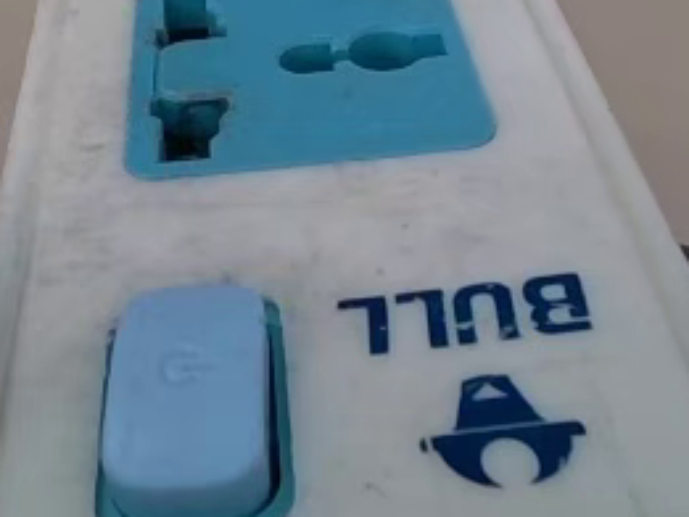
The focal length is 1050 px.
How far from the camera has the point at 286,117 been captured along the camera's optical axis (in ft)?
0.31

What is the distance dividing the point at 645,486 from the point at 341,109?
0.04 metres

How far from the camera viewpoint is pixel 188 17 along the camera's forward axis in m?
0.11

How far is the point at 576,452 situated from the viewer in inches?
2.72

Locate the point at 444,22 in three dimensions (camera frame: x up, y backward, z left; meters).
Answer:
(0.024, -0.104, -0.010)

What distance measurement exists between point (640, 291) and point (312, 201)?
26 mm

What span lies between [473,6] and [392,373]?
4.9 cm

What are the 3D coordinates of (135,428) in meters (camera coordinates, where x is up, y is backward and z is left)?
(-0.011, -0.066, 0.013)

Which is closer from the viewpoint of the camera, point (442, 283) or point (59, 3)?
point (442, 283)

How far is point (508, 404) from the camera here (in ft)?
0.23

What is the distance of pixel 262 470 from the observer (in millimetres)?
65

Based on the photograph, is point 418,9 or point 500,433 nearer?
point 500,433

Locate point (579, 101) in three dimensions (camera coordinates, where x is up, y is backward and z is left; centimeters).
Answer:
(1.4, -9.7, -2.1)

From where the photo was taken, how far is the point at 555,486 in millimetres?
68

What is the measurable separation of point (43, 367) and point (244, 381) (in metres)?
0.01

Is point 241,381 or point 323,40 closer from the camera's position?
point 241,381

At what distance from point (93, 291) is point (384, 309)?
0.02 m

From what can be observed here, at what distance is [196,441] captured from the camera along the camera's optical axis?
0.07 metres

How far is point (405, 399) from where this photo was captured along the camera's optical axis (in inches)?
2.82

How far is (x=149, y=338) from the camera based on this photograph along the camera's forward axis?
0.227ft

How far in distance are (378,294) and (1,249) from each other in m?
0.03
